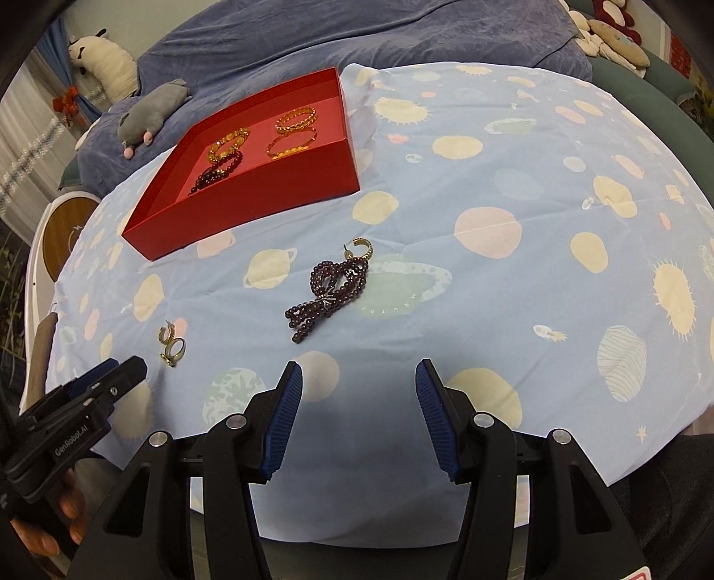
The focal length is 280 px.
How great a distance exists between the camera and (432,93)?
0.276 m

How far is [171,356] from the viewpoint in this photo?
0.579 feet

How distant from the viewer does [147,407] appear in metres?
0.160

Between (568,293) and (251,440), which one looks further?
(568,293)

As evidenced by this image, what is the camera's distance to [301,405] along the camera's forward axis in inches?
5.53

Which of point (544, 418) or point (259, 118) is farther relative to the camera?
point (259, 118)

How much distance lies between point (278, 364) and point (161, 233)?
18.1cm

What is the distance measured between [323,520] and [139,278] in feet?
0.947

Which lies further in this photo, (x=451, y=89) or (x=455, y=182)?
(x=451, y=89)

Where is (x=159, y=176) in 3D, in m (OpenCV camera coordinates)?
(-0.247, -0.154, 0.252)

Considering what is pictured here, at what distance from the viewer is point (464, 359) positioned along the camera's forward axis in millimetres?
132

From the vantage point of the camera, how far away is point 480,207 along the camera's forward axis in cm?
17.4

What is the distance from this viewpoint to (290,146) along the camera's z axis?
0.269 metres

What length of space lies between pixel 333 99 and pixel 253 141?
0.411 feet

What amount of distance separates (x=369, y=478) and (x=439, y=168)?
0.220 metres

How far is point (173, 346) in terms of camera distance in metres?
0.180

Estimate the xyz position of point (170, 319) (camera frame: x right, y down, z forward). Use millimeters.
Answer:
(-158, 16, 193)

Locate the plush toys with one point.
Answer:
[152,112]
